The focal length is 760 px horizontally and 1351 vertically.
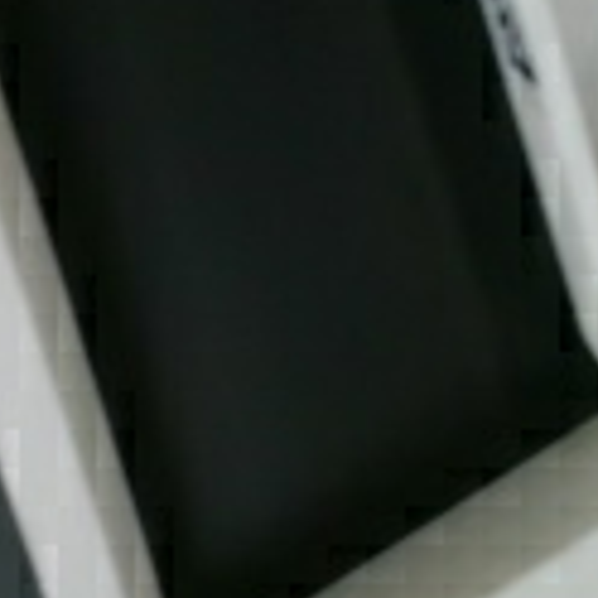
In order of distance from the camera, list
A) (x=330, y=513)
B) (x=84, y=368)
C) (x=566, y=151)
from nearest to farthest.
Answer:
(x=566, y=151) → (x=84, y=368) → (x=330, y=513)

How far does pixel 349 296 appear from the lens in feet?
0.76

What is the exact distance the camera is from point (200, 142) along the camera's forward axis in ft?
0.71

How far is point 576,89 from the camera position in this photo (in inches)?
8.76

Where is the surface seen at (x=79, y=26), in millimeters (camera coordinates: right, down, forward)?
(-61, -43, 207)

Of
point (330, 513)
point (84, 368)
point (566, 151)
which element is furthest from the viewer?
point (330, 513)

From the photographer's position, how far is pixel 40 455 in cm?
19.8

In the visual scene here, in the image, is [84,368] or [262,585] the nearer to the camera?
[84,368]

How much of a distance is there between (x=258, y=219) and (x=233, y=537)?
0.06 meters

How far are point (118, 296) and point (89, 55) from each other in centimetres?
4.1

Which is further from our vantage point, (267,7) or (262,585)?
(262,585)

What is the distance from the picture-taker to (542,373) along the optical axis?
242mm

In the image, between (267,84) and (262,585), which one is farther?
(262,585)

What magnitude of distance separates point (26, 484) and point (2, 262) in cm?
3.6

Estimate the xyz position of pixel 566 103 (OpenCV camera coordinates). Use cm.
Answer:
(6.5, -2.7, 19.5)

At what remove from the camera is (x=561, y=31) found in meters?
0.22

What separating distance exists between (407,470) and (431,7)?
81 millimetres

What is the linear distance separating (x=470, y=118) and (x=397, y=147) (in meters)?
0.02

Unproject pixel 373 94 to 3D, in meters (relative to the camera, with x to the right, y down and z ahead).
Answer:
(0.021, -0.033, 0.220)

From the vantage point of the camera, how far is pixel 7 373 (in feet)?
0.63

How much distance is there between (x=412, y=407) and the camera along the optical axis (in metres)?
0.24

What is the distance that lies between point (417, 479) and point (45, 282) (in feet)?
0.39

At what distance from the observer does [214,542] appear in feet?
0.80
